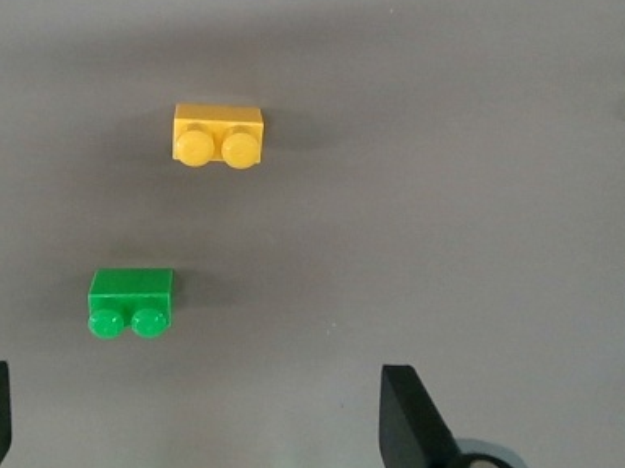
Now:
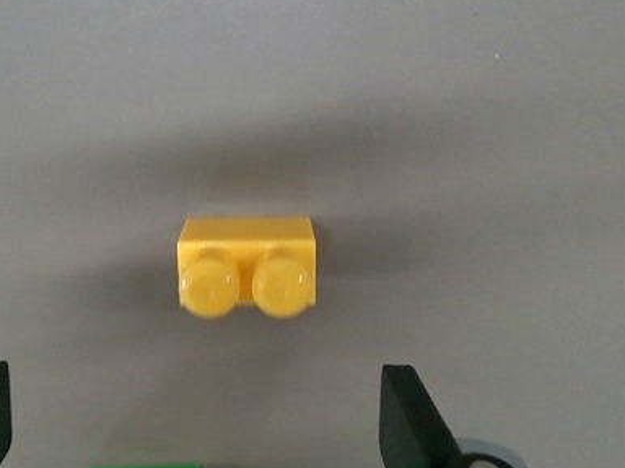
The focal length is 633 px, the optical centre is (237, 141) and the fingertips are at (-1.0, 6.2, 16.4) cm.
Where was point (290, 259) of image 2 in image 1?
[246, 133]
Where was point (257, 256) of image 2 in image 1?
[225, 130]
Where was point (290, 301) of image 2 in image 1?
[245, 159]
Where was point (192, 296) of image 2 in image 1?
[183, 153]
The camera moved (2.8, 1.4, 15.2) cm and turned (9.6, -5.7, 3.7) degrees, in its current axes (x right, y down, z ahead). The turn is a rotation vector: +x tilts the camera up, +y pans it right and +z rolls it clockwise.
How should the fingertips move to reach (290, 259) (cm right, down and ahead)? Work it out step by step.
Same point in image 1: (246, 133)
Lens distortion: small
Without the rotation = (246, 133) rotated by (-9.6, 5.7, -3.7) degrees = (313, 238)
Shift in x = 313 − 290 = 23 px
Pixels from centre = 313 − 237 = 76 px
Depth = (focal length × move right − pixels from centre × move ahead) / shift = (633 × 2.8 − 76 × 15.2) / 23 = (1772.4 − 1155.2) / 23 = 617.2 / 23 = 26.8 cm
Right of the camera = (x − centre x) × depth / focal length = (290 − 237) × 26.8 / 633 = 2.2 cm
Down from the camera = (y − centre y) × depth / focal length = (259 − 141) × 26.8 / 633 = 5.0 cm
From the fingertips = (right, down, depth) − fingertips = (2.2, 5.0, 26.8) − (-1.0, 6.2, 16.4) = (3.2, -1.2, 10.4) cm
Would the fingertips close on that exact spot? no
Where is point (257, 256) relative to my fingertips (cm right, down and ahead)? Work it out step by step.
Same point in image 1: (225, 130)
Lens distortion: small
Without the rotation = (225, 130) rotated by (-9.6, 5.7, -3.7) degrees = (291, 236)
Shift in x = 291 − 257 = 34 px
Pixels from centre = 291 − 237 = 54 px
Depth = (focal length × move right − pixels from centre × move ahead) / shift = (633 × 2.8 − 54 × 15.2) / 34 = (1772.4 − 820.8) / 34 = 951.6 / 34 = 28.0 cm
Right of the camera = (x − centre x) × depth / focal length = (257 − 237) × 28.0 / 633 = 0.9 cm
Down from the camera = (y − centre y) × depth / focal length = (256 − 141) × 28.0 / 633 = 5.1 cm
From the fingertips = (right, down, depth) − fingertips = (0.9, 5.1, 28.0) − (-1.0, 6.2, 16.4) = (1.9, -1.1, 11.6) cm
Would the fingertips close on that exact spot? no
